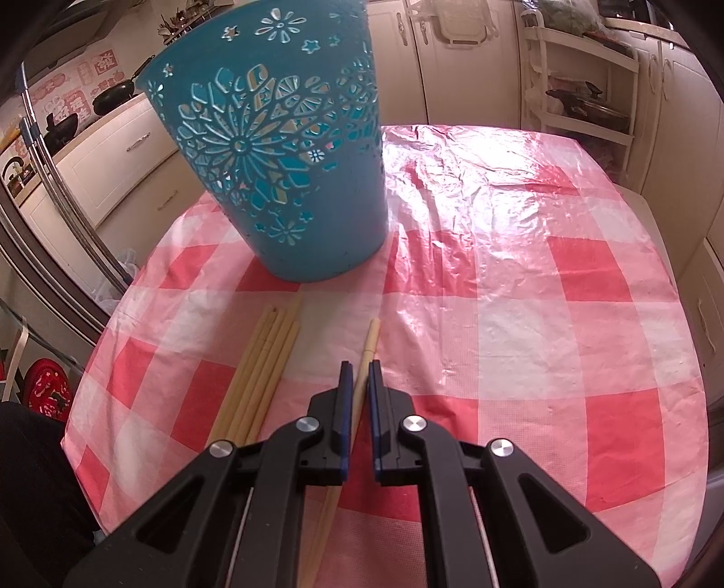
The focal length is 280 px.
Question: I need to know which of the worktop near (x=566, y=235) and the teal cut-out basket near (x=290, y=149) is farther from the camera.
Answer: worktop

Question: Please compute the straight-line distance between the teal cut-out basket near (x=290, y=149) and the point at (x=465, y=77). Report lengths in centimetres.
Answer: 102.1

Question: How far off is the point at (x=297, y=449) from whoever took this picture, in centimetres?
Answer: 6.9

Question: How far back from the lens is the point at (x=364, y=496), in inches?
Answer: 3.7

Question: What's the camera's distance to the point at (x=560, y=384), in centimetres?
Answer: 10.2

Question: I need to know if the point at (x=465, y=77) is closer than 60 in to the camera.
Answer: yes

